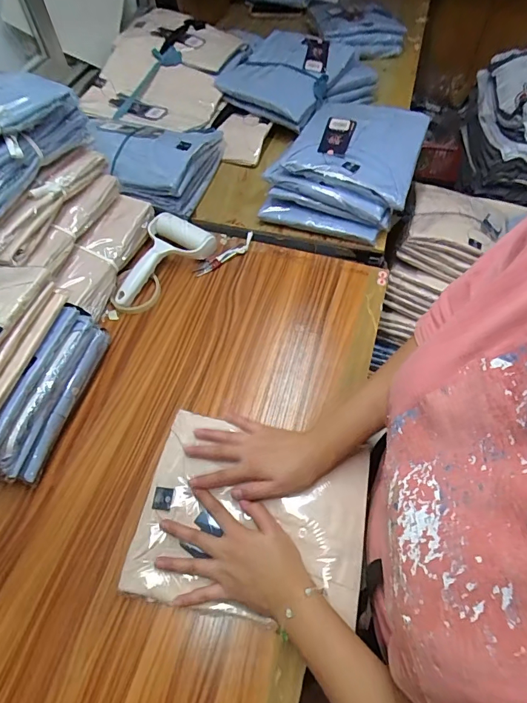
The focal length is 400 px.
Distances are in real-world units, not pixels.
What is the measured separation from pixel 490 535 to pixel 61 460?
0.511m

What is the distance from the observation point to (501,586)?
181 mm

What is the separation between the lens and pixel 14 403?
46.4 centimetres

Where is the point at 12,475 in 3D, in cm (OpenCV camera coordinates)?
(-29.4, 14.5, 47.3)

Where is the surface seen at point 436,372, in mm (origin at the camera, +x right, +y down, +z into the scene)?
(116, 14, 272)

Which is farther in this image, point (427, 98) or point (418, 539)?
point (427, 98)

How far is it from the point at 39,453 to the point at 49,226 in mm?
328

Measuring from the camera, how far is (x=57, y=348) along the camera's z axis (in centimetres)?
50.9

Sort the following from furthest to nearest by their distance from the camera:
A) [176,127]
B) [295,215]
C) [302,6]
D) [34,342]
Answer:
1. [302,6]
2. [176,127]
3. [295,215]
4. [34,342]

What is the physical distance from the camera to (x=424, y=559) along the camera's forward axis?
0.224 m

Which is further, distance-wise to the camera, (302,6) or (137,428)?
(302,6)

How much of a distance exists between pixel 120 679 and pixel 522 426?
455mm

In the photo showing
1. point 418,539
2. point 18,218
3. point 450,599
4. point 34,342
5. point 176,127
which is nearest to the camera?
point 450,599

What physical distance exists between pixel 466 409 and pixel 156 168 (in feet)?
2.158

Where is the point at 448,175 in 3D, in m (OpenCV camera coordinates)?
(0.783, -0.744, 1.711)

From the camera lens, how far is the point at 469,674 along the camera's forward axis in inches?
6.91

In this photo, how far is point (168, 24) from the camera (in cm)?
92.1

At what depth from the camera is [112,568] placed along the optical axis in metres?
0.460

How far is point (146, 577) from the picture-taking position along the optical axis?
0.441 meters

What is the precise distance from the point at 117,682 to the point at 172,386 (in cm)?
33.6

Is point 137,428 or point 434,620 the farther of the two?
point 137,428

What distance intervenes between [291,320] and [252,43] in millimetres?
799

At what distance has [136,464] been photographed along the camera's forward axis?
52.8 cm
